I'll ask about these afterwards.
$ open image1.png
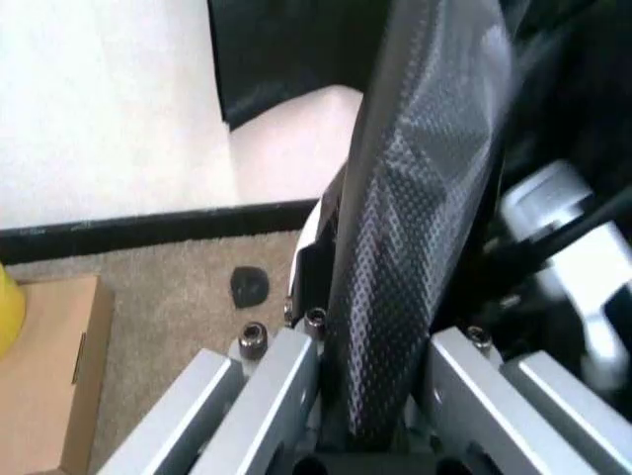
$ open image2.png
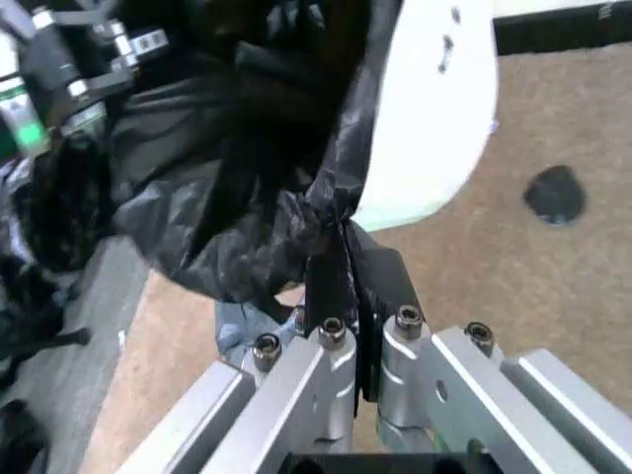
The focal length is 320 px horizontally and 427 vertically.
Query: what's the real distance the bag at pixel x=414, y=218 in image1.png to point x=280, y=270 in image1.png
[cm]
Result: 48
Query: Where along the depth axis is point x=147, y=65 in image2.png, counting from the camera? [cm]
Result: 24
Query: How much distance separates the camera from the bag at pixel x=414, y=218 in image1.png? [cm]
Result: 7
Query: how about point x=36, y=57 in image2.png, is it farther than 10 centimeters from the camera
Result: yes
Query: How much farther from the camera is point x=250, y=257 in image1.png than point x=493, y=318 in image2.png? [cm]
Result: 15
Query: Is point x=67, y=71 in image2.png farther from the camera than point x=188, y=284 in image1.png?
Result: no
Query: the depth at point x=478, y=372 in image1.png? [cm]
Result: 7
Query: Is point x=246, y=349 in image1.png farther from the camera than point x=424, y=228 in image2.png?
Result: no
